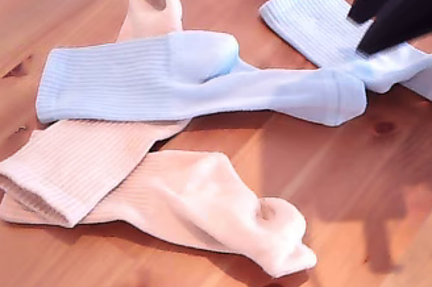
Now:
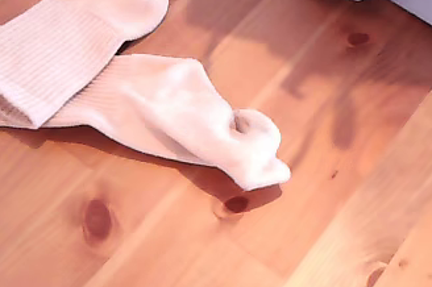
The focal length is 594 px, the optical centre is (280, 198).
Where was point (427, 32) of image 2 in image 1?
out of view
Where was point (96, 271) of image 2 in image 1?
out of view
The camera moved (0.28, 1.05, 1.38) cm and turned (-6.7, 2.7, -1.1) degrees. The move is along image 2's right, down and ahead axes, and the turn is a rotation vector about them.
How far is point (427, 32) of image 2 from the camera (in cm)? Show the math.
Same point in image 1: out of view, so can't triangulate
Depth by eye: about 44.0 cm
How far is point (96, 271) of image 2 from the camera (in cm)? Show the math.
Same point in image 1: out of view, so can't triangulate
Depth by eye: about 35.1 cm
